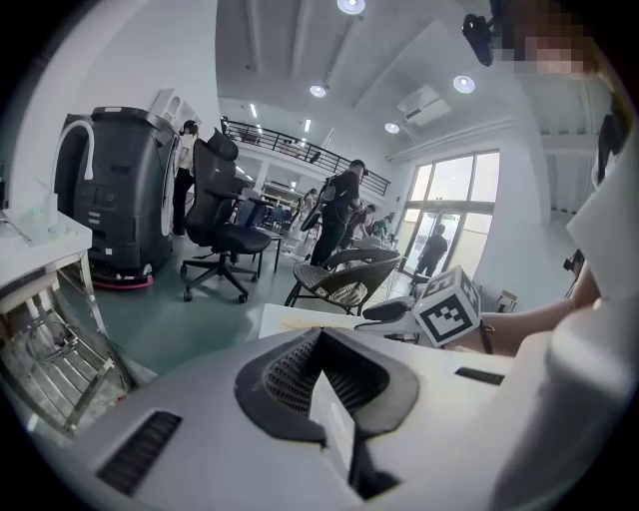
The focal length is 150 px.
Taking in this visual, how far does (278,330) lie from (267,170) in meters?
5.959

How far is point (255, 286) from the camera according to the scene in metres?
1.226

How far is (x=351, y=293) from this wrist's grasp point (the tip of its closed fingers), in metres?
0.753

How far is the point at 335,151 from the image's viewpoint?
5257 millimetres

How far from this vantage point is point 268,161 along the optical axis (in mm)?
4820

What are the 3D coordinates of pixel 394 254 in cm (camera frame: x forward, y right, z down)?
(73.3, 39.3, -0.3)

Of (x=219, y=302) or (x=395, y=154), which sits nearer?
(x=219, y=302)

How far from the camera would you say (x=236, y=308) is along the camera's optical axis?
88.6cm

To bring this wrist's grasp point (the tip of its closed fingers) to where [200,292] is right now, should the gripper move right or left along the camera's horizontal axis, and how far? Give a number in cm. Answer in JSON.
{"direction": "left", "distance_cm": 82.3}

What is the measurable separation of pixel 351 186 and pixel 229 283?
165.0cm

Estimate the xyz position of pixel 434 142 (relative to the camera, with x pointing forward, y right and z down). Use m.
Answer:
(3.512, 3.786, -3.679)

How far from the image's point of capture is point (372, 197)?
18.853 ft

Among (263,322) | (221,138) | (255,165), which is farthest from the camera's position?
(255,165)

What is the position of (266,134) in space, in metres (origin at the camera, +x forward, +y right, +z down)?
(4.634, -1.989, -4.548)

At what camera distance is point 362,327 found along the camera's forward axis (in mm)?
245

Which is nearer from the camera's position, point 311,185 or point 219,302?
point 219,302

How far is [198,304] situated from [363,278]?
96.5 centimetres

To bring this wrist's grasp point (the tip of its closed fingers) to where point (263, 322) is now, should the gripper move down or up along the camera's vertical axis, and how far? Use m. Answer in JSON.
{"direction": "down", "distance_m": 0.078}

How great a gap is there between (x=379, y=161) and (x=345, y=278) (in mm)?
6758

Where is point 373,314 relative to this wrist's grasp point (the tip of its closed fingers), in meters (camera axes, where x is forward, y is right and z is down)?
(0.178, 0.105, 0.071)

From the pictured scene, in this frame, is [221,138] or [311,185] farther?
[311,185]

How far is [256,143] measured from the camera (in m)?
4.713

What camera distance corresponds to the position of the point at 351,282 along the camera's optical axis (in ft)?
1.950

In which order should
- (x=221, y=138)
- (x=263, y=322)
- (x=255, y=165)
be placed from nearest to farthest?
(x=263, y=322)
(x=221, y=138)
(x=255, y=165)

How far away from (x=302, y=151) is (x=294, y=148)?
0.322 meters

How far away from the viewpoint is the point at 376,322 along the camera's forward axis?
0.776 feet

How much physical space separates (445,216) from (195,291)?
568.6 centimetres
